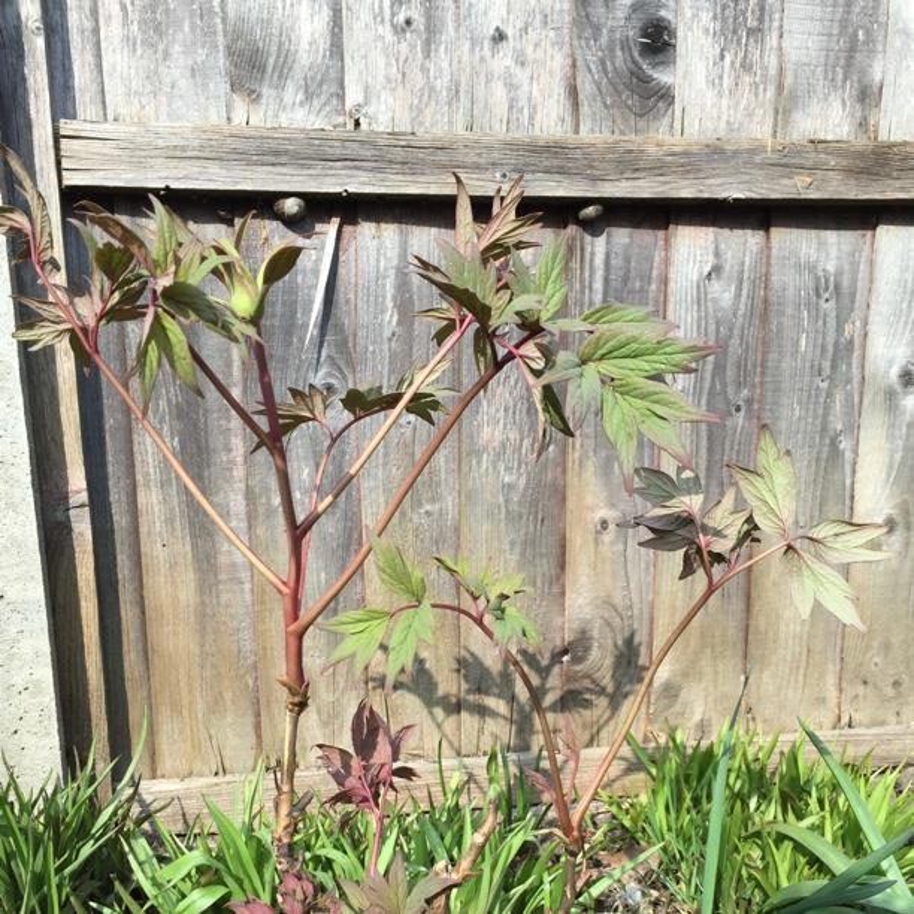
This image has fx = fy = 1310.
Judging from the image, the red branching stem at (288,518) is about 40 cm long.
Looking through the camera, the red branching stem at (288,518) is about 151 cm away.
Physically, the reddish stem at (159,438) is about 46 cm in length.
